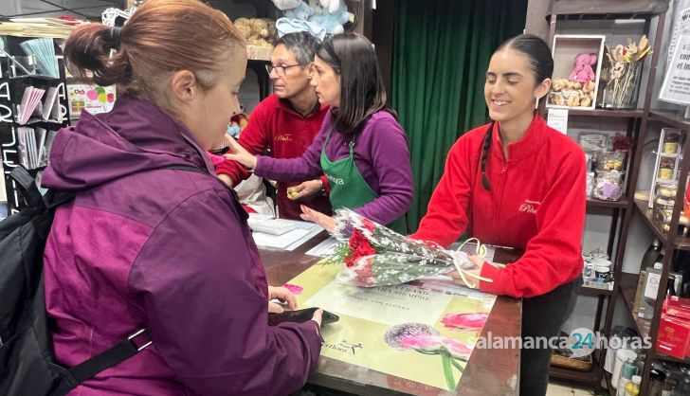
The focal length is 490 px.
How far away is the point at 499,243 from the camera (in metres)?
1.68

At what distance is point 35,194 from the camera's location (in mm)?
806

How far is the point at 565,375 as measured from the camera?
259cm

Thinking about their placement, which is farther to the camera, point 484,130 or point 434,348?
point 484,130

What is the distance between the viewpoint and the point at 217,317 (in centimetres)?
74

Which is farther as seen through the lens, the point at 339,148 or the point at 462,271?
the point at 339,148

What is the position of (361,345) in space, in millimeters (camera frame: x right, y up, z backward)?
(34, -306, -1028)

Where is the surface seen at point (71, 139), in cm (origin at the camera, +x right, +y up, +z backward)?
(-43, 9, -78)

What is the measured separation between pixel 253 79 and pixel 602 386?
2.60 m

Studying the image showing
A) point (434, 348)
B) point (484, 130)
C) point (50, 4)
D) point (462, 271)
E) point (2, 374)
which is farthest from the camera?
point (50, 4)

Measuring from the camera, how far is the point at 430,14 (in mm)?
3158

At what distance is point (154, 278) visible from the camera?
70 centimetres

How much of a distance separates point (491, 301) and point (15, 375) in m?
1.01

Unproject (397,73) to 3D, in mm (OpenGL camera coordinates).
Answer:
(352, 834, -3312)

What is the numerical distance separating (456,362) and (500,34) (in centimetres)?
257

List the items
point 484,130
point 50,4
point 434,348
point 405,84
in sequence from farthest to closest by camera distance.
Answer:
point 405,84 → point 50,4 → point 484,130 → point 434,348

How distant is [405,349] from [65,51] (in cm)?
86

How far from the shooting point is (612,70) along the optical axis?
2355mm

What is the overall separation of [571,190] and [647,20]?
4.88 feet

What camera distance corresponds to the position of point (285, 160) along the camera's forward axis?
213 cm

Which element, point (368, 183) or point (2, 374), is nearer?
point (2, 374)

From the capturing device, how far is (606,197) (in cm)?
242

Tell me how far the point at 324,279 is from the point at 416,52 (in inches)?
90.1
